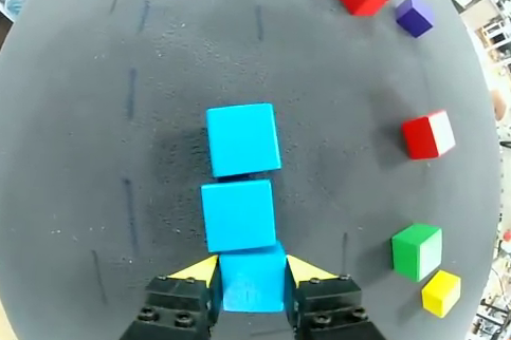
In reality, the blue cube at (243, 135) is 0.03 m wide.
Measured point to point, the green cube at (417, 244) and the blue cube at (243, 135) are 0.13 m apart.
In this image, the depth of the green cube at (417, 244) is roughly 0.11 m.
